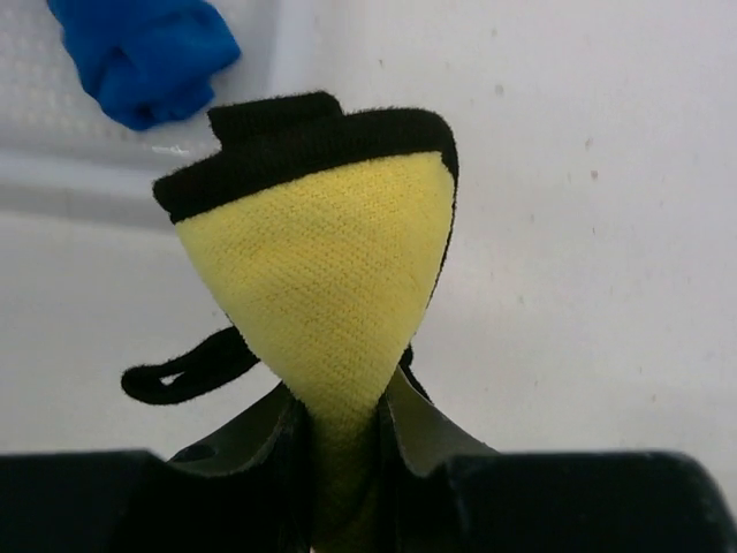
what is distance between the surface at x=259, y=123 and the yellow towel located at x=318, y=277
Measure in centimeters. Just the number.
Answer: 3.4
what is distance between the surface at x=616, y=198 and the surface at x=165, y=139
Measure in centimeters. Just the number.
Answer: 35.7
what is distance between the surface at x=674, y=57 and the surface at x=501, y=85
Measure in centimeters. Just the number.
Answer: 17.1
